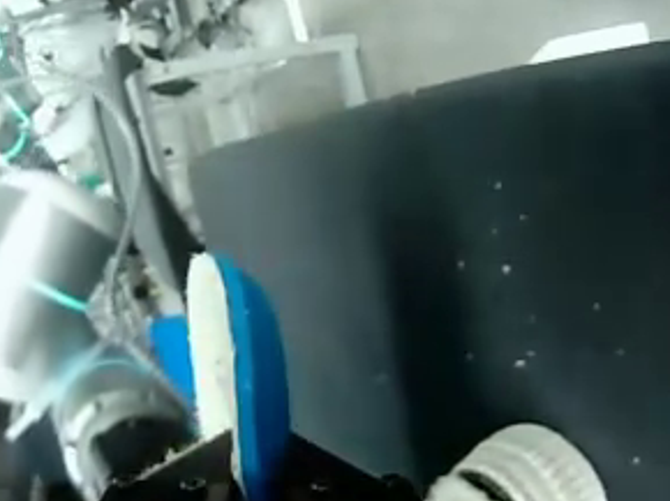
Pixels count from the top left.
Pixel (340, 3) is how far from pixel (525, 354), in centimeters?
Somewhere around 147.7 cm.
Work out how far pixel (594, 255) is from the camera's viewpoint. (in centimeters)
The depth is 15.0 cm.
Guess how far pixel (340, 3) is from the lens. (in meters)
Depth: 1.416 m.
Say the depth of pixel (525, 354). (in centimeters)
Around 19.2 cm.
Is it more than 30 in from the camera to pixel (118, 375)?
no
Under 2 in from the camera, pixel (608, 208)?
no
